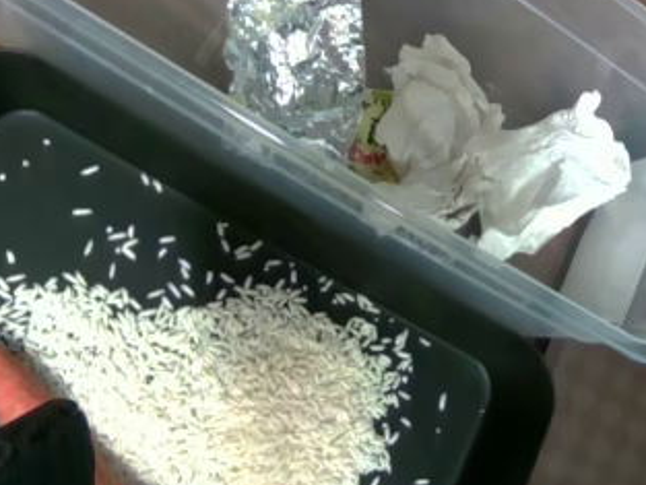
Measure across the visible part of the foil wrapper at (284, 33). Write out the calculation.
True span ~ 5.8 cm
Edges: (229, 28), (363, 41)
Apparent span = sqrt((363 - 229)**2 + (41 - 28)**2) = 135 px
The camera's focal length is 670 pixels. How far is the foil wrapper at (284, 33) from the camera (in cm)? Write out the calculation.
Distance from the camera = focal length * true span / apparent span = 670 * 5.8 / 135 = 28.8 cm
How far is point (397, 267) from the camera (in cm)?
29.1
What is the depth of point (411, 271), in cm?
28.9
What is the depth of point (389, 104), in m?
0.320
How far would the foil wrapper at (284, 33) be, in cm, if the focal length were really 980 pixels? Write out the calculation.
Distance from the camera = focal length * true span / apparent span = 980 * 5.8 / 135 = 42.1 cm
